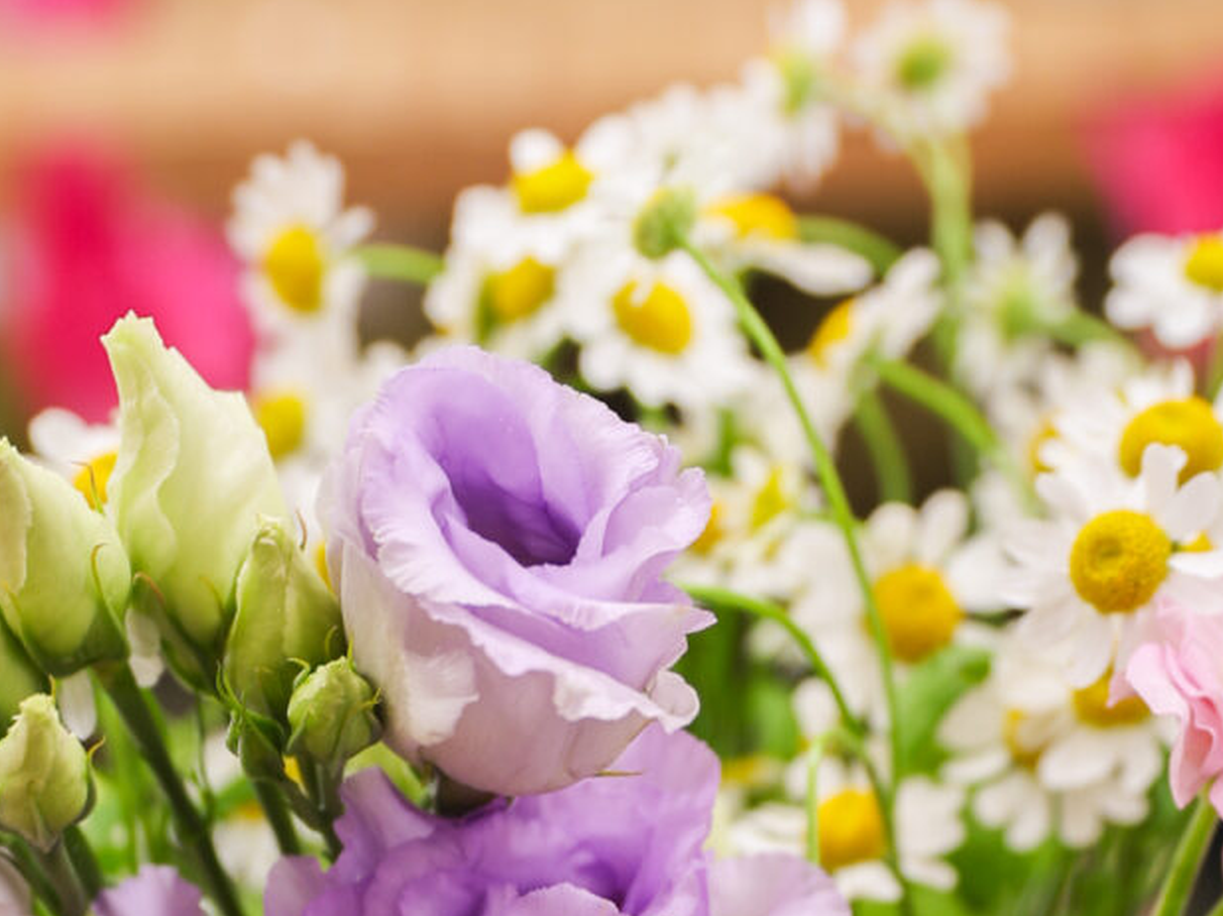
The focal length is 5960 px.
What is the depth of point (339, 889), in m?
0.66
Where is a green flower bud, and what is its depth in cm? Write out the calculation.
Pixel: (185, 482)
Endpoints: (149, 320), (211, 643)
Size in pixels = √((211 − 149)² + (643 − 320)²) = 329 px
Real size ≈ 3.6 cm
Depth = focal length × real size / size in pixels = 5960 × 3.6 / 329 = 65.2 cm
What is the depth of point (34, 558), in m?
0.64
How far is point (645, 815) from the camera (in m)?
0.65
